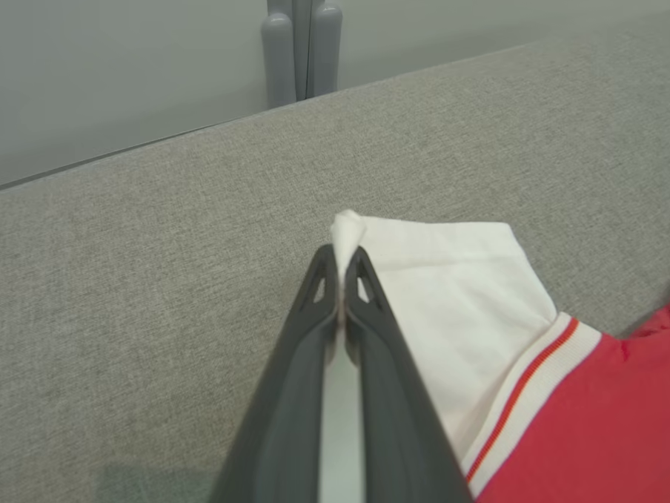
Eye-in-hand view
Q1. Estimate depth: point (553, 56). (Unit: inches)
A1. 10.6

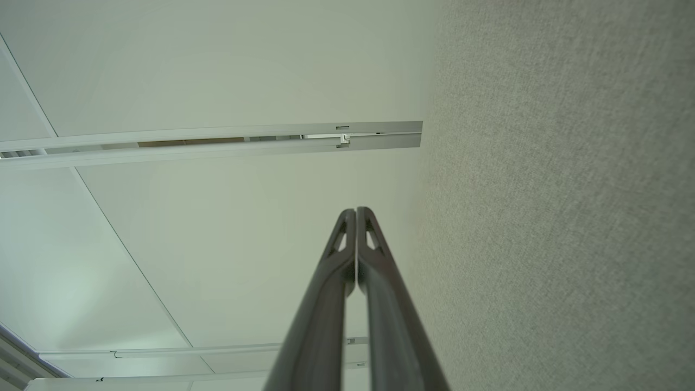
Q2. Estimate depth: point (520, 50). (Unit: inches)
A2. 7.1

